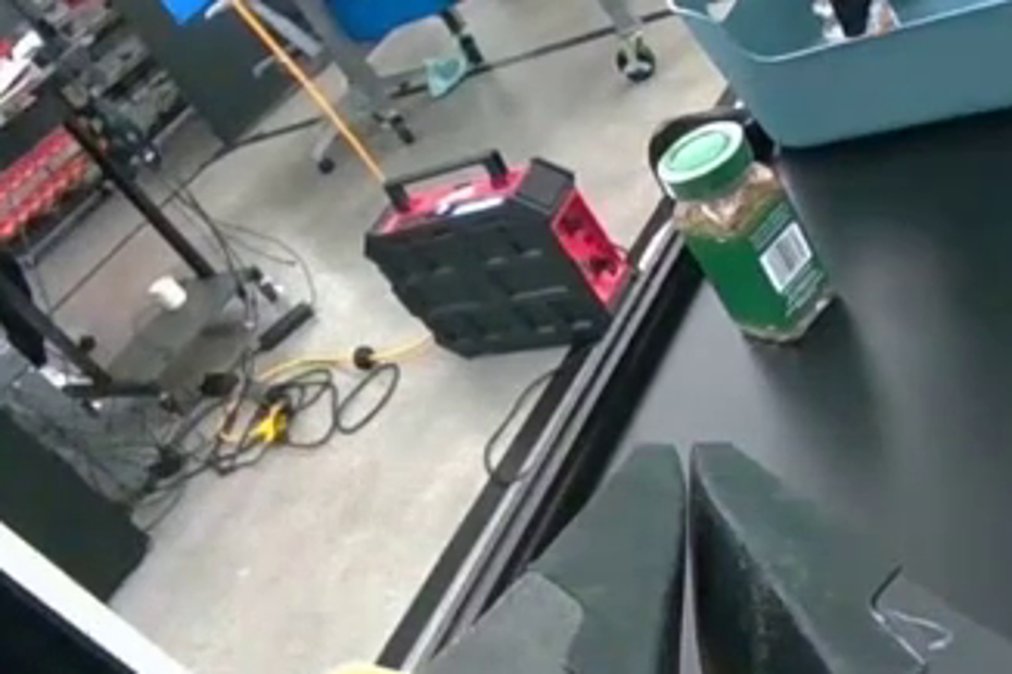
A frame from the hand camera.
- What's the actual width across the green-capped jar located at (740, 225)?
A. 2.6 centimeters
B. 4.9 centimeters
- B.
